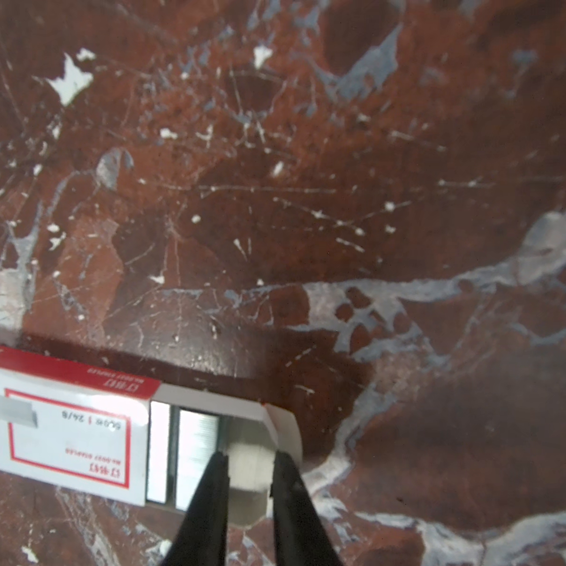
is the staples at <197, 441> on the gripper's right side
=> No.
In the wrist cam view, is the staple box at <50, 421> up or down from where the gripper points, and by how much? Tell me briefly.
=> Move 0.005 meters up.
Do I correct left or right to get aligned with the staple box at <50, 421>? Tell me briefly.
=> Looks like left.
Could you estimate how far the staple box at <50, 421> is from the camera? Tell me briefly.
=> The staple box at <50, 421> sits about 0.102 meters away.
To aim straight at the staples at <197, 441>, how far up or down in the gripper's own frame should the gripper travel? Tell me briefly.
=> Should be 0.004 meters up.
